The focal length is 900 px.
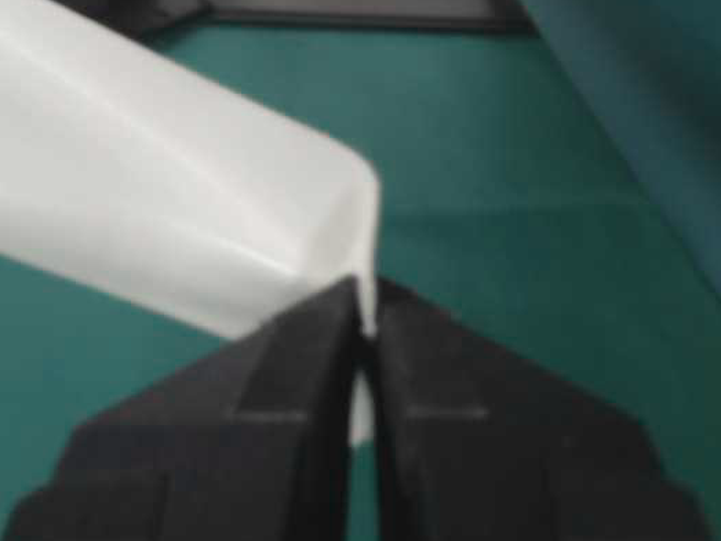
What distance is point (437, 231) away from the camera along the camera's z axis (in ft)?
1.063

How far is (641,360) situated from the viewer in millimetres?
292

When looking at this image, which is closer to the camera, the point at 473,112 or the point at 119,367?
the point at 119,367

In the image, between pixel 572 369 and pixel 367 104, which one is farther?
pixel 367 104

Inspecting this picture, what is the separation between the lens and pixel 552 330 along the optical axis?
29.6 centimetres

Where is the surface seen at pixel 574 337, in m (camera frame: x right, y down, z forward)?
(0.071, 0.022, 0.295)

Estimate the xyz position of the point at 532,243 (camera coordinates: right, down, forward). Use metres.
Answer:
(0.063, -0.010, 0.325)

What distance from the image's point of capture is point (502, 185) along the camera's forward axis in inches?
13.62

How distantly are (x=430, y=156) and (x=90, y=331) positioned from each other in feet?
0.492

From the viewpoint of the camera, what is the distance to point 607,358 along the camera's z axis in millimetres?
291

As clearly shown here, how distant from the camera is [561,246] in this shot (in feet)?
1.068

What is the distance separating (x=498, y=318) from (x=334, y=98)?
0.124m

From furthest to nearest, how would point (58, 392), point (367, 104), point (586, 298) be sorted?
point (367, 104) > point (586, 298) > point (58, 392)

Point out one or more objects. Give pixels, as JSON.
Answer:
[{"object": "tape", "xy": [364, 301]}]

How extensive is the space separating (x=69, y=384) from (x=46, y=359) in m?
0.011

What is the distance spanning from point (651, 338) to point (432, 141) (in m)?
0.118

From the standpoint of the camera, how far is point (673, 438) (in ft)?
0.891

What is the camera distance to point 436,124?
0.366 m
